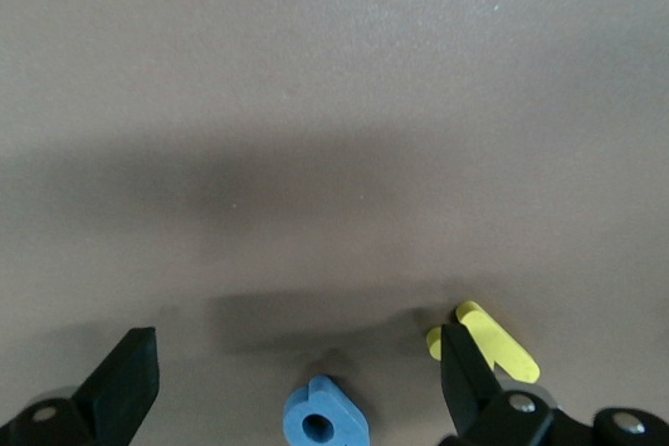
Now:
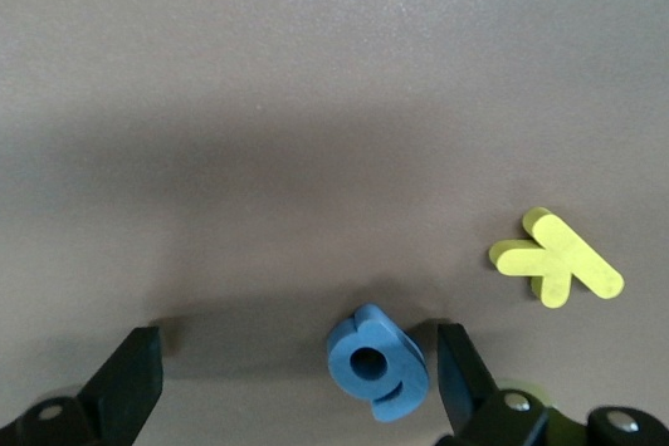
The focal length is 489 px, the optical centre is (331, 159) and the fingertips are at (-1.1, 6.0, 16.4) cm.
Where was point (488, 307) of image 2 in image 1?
[420, 385]
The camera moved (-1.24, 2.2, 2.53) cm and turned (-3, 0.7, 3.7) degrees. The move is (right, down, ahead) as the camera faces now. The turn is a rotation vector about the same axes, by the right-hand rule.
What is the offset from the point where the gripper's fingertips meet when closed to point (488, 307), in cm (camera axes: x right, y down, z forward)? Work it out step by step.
In image 1: (420, 385)
Lens distortion: small
Corrected for the turn = (420, 385) rotated by (3, -0.7, -3.7) degrees = (425, 348)
Parallax in x = 425 - 488 = -63 px
Pixels from centre = 425 - 331 = 94 px
Depth = (focal length * move right - pixels from centre * move ahead) / parallax = (489 * (-1.24) - 94 * 2.53) / (-63) = (-606.36 - 237.82) / (-63) = -844.18 / (-63) = 13.4 cm
Right of the camera = (x - centre x) * depth / focal length = (488 - 331) * 13.4 / 489 = 4.3 cm
Down from the camera = (y - centre y) * depth / focal length = (307 - 159) * 13.4 / 489 = 4.1 cm
Offset = (right, down, depth) - fingertips = (4.3, 4.1, 13.4) - (-1.1, 6.0, 16.4) = (5.4, -1.9, -3.0) cm
Would the fingertips close on that exact spot? no
